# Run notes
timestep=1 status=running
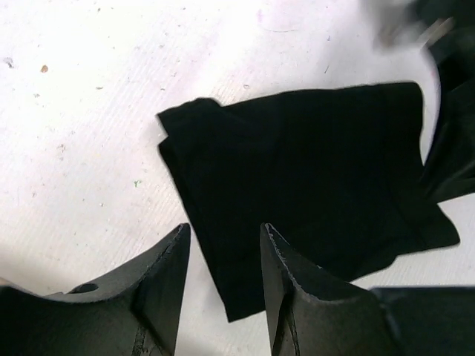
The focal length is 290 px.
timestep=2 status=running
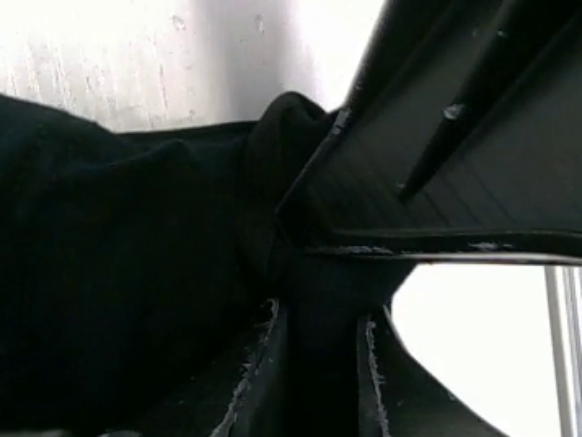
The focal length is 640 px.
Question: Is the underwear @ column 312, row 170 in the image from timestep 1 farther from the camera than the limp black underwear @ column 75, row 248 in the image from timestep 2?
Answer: Yes.

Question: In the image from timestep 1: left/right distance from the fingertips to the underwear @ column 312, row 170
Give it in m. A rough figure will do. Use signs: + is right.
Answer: 0.07

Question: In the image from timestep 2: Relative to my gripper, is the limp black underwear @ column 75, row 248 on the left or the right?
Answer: left

